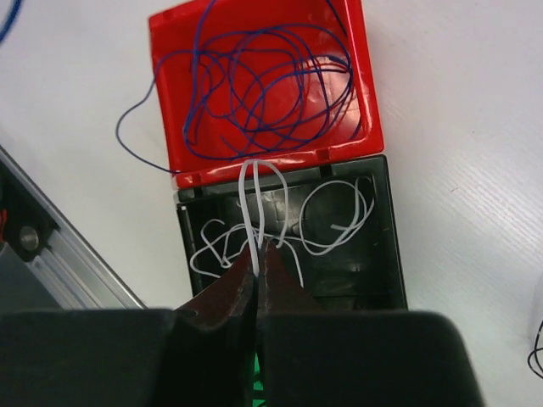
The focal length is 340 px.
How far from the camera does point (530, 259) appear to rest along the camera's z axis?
9.32 inches

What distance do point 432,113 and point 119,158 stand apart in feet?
1.002

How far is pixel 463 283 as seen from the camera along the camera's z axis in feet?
0.832

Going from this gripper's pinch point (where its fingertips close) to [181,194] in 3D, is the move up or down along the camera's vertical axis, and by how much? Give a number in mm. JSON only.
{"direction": "up", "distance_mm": 28}

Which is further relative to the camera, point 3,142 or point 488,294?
point 3,142

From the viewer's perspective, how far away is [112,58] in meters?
0.349

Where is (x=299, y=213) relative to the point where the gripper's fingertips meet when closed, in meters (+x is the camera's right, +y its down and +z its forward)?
(0.027, -0.013, 0.139)

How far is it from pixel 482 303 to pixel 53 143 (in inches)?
18.19

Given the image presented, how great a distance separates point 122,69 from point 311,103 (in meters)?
0.209

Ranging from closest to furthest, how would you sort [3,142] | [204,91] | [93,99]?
1. [204,91]
2. [93,99]
3. [3,142]

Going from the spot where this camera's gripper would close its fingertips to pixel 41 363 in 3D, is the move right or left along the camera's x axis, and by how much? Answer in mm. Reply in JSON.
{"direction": "left", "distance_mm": 16}

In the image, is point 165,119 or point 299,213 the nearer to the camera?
point 165,119

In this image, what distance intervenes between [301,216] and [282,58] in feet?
0.438

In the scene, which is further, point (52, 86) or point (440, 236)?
point (52, 86)

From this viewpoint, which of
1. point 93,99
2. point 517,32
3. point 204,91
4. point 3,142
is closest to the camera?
point 517,32

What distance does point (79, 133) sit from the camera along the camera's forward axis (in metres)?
0.375

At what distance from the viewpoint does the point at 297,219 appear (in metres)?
0.289

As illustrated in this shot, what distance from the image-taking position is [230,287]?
9.2 cm

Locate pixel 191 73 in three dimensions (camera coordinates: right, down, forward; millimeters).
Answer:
(-69, -111, 280)

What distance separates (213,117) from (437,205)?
20.0 centimetres

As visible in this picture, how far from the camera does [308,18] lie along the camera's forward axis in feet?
0.824

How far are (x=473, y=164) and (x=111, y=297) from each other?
377mm

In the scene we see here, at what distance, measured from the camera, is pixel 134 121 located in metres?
0.346

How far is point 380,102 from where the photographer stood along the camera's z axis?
0.263m

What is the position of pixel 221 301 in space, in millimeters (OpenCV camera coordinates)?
(-13, 23, 82)

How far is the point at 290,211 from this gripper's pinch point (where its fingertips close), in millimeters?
144

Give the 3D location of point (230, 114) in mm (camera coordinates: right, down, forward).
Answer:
(-38, -81, 298)
